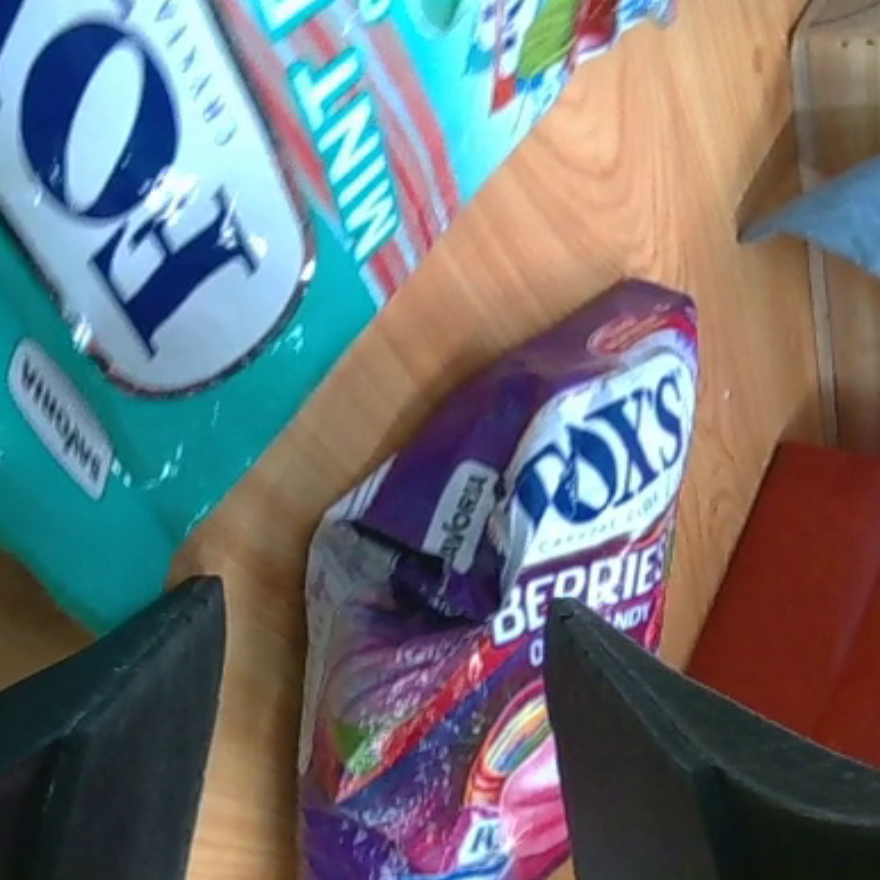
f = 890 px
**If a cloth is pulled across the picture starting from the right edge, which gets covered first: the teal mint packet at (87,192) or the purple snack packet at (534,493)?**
The purple snack packet

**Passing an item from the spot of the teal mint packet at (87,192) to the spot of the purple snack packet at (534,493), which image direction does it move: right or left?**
Right

